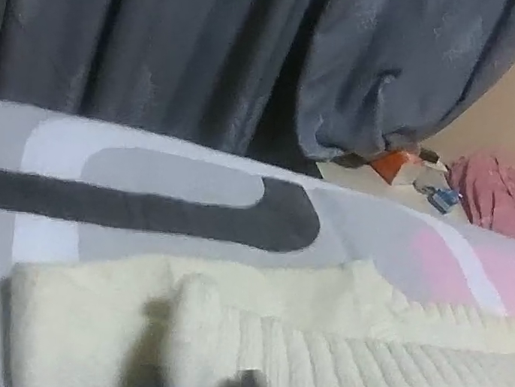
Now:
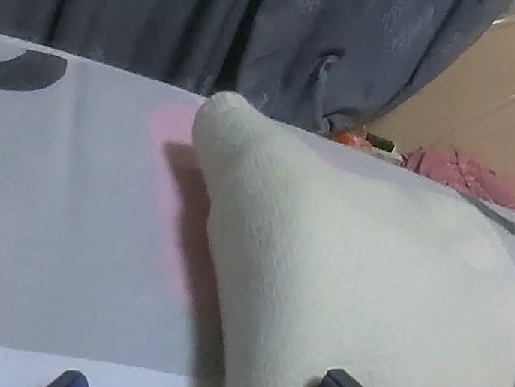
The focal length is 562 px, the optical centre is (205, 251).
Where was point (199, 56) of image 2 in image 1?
[253, 77]
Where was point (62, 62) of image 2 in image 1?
[303, 192]
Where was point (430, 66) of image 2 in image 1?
[481, 79]
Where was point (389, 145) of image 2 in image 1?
[434, 156]
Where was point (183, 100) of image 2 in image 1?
[424, 225]
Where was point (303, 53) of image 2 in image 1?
[359, 71]
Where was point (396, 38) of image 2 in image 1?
[449, 53]
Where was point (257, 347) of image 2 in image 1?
out of view
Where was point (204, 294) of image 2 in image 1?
out of view
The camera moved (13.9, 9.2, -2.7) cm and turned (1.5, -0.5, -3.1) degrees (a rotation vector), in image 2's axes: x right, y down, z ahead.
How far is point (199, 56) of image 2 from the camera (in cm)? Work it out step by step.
Same point in image 1: (253, 77)
Lens distortion: too large to triangulate
Depth by eye ≈ 114.2 cm
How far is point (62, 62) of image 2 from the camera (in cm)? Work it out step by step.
Same point in image 1: (303, 192)
Lens distortion: too large to triangulate
Depth by eye ≈ 31.0 cm
